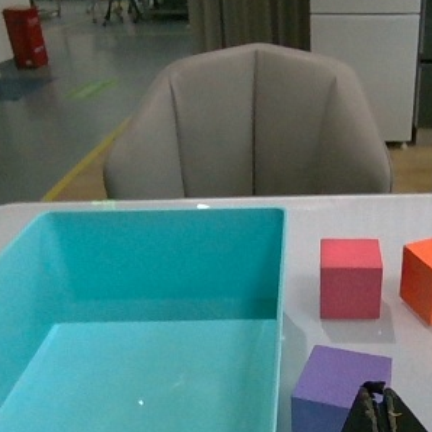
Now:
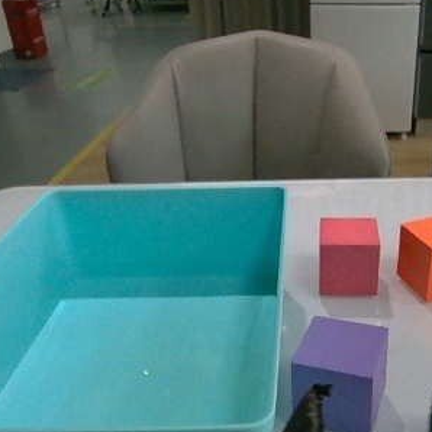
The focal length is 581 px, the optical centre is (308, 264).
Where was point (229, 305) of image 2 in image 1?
[227, 329]
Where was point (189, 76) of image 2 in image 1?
[187, 89]
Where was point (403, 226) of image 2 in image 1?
[406, 247]
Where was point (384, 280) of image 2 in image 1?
[387, 302]
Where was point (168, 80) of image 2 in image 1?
[167, 94]
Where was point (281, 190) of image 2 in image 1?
[281, 211]
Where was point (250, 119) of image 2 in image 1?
[249, 133]
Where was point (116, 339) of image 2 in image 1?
[110, 366]
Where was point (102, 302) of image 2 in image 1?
[96, 326]
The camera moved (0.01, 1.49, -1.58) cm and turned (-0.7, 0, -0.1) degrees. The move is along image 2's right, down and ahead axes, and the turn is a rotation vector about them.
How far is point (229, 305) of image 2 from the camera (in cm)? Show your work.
In image 1: (227, 329)
Lens distortion: small
Without the rotation = (227, 329) rotated by (0.7, 0, 0.1) degrees = (227, 322)
Disparity in y = 322 - 305 = 17 px
Pixels from centre = 322 - 264 = 58 px
Depth = (focal length × move down - pixels from centre × move ahead) / disparity = (581 × 1.49 - 58 × (-1.58)) / 17 = (865.69 - (-91.64)) / 17 = 957.33 / 17 = 56.3 cm
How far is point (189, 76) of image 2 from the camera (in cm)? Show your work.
In image 1: (187, 89)
Lens distortion: small
Without the rotation = (187, 89) rotated by (0.7, 0, 0.1) degrees = (187, 81)
Disparity in y = 81 - 76 = 5 px, too small to triangulate
Depth by eye ≈ 101.3 cm
